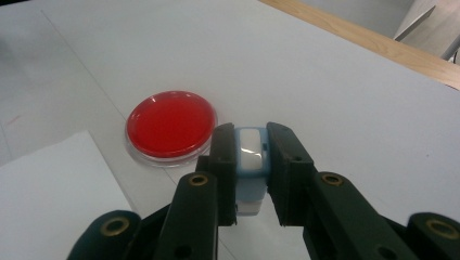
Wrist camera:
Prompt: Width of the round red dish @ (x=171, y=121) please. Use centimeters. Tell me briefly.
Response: The span of the round red dish @ (x=171, y=121) from edge to edge is 7.4 centimetres.

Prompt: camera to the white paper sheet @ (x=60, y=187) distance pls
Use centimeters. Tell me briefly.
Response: The white paper sheet @ (x=60, y=187) is at a depth of 17.8 centimetres.

